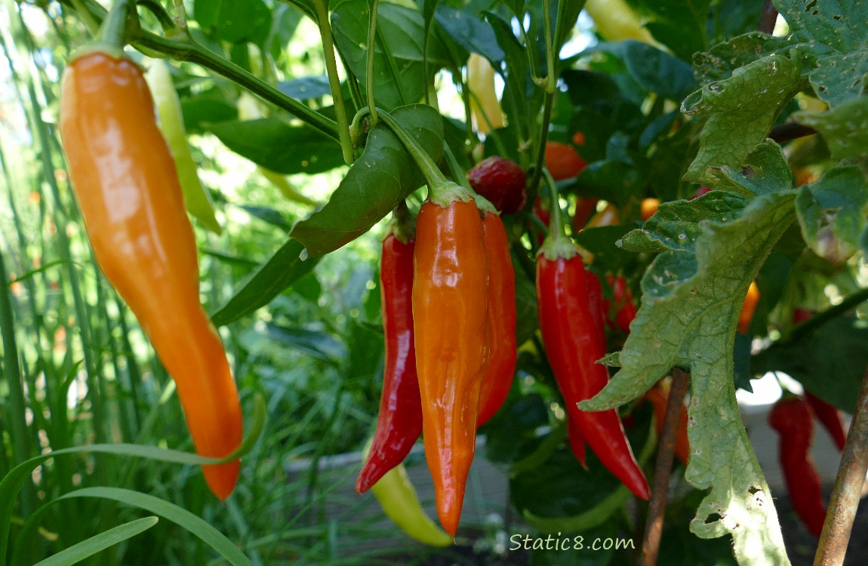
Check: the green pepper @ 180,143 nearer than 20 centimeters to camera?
nope

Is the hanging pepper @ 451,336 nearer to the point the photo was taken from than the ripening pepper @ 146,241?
nope

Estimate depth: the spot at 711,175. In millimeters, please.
The depth is 257 millimeters.

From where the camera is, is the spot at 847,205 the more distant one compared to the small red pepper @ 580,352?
nope

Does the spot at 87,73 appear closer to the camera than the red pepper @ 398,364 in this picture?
yep

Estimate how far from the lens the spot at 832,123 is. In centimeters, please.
Looks like 21.4 centimeters.

